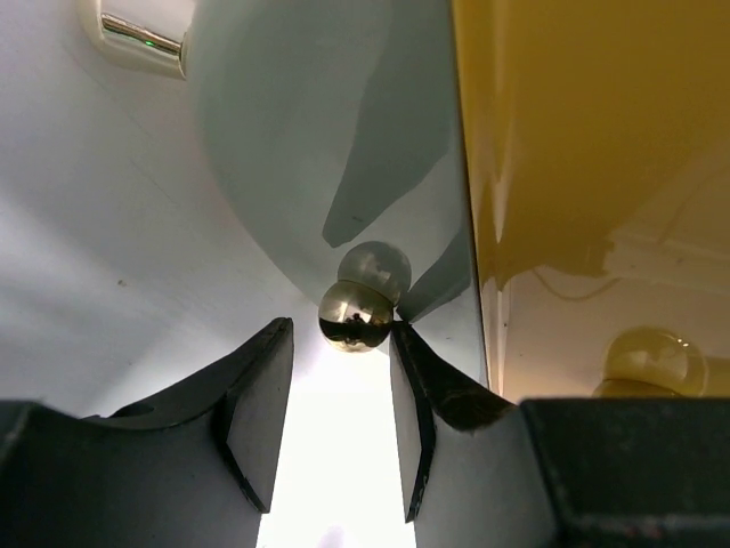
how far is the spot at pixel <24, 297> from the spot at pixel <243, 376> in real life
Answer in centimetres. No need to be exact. 6 cm
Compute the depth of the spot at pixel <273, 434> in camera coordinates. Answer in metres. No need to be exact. 0.12 m
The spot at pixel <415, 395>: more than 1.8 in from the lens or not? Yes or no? yes
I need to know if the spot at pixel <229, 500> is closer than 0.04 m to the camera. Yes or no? no
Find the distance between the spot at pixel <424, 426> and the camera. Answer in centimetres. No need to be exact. 8 cm
